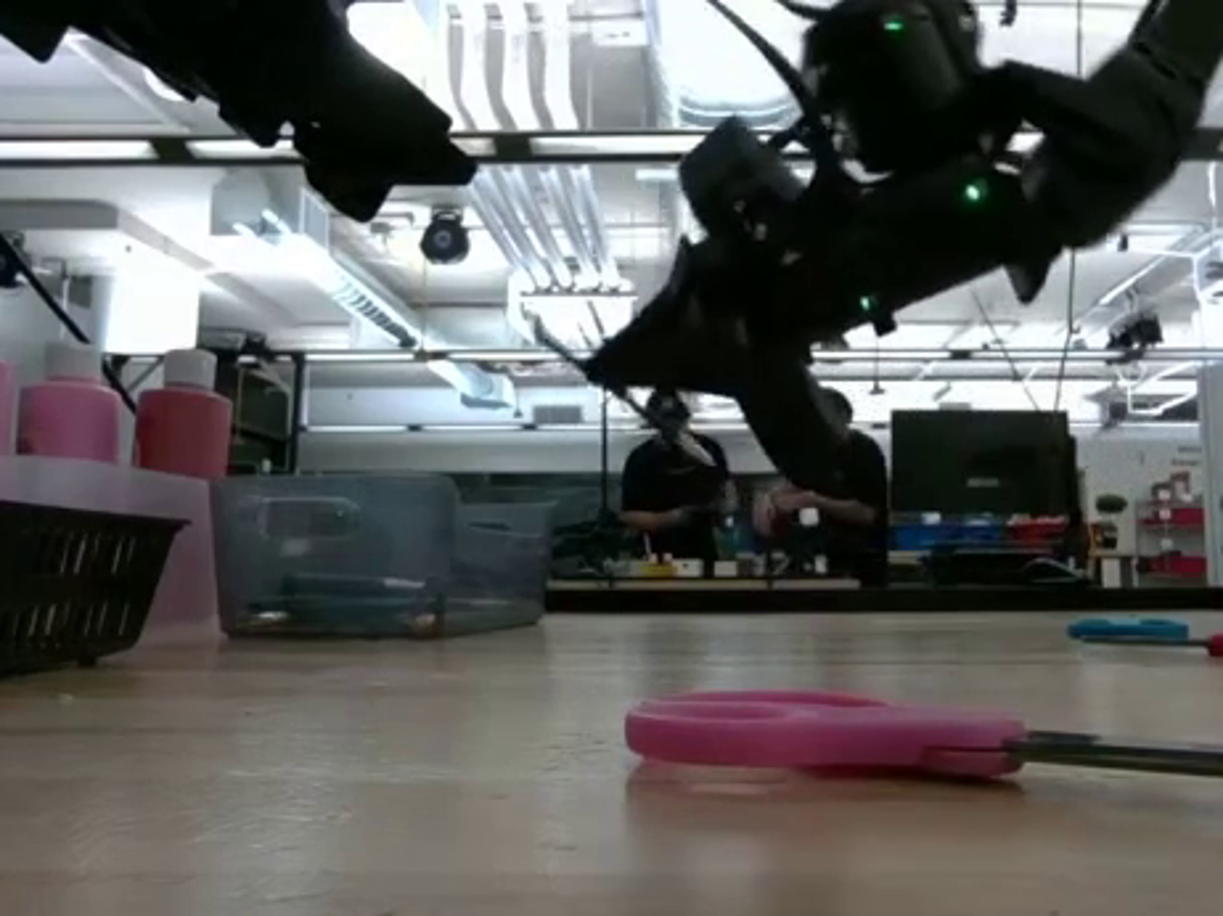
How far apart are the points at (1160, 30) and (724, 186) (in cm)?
21.4
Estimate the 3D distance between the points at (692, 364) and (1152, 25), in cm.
25.3
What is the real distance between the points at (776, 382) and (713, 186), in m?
0.083
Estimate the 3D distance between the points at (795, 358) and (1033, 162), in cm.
14.4
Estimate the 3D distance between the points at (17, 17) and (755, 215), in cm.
33.5
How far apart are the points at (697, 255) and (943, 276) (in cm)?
11.7
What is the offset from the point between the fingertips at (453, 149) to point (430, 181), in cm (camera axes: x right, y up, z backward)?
-1.7, -0.5, -2.3
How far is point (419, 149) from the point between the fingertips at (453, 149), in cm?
3.1
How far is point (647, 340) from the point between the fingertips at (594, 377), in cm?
3.3
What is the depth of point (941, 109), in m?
0.381
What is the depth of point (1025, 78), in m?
0.362
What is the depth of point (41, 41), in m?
0.387
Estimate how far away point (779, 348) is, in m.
0.352
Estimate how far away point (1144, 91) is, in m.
0.359
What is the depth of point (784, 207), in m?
0.328
